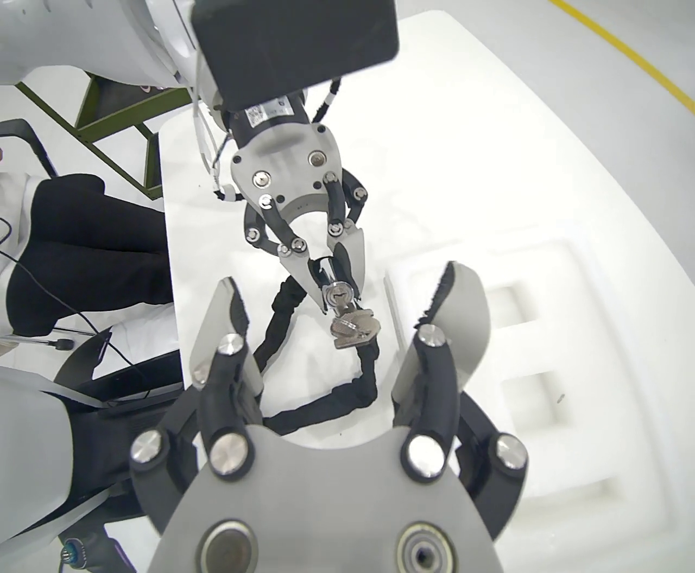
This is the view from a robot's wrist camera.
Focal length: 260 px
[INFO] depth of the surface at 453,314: 88 mm
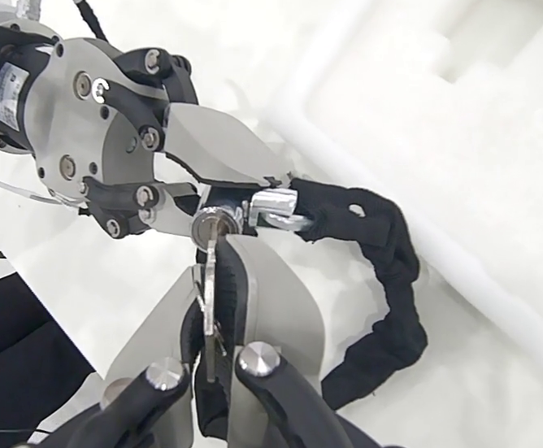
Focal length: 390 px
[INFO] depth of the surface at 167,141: 159 mm
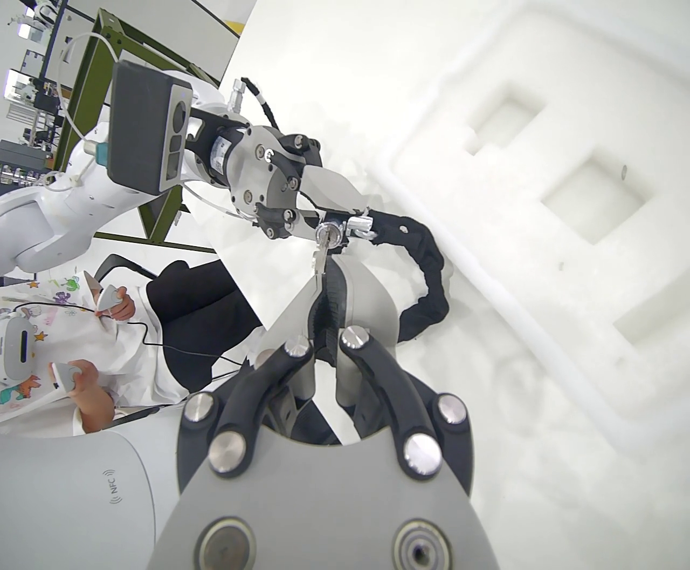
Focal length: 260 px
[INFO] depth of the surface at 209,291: 787 mm
